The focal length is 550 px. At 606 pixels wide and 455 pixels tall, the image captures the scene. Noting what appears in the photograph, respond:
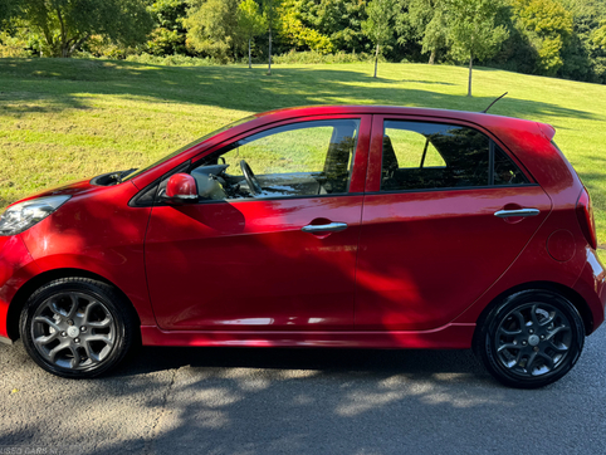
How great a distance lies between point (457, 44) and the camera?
3494 centimetres

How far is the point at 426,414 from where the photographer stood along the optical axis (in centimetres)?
338

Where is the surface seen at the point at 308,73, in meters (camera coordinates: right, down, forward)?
(0.39, -10.72, 38.44)

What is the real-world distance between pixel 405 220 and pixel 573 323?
135 centimetres

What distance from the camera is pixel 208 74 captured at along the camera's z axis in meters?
30.7

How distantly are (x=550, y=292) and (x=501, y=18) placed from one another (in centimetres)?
7212

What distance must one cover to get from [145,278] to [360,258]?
135 cm

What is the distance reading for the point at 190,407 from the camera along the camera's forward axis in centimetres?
335

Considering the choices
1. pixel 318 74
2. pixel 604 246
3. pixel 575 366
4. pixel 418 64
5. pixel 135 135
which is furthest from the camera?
pixel 418 64

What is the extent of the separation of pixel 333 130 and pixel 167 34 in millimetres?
58925

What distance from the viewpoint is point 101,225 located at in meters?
3.44

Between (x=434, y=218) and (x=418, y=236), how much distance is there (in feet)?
0.51

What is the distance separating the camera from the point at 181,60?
167 feet

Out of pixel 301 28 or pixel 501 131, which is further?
pixel 301 28

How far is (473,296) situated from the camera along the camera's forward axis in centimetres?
355

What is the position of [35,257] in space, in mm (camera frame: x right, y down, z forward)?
(-1660, 184, 3416)

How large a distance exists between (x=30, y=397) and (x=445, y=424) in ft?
8.32

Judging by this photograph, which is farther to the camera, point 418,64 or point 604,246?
point 418,64

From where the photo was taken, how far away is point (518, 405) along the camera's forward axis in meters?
3.53

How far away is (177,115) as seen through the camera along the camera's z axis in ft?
48.6

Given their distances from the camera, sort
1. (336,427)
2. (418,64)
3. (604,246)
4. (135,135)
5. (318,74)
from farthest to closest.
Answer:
(418,64), (318,74), (135,135), (604,246), (336,427)

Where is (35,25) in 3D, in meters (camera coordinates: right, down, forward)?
(-16.42, -12.40, 33.92)
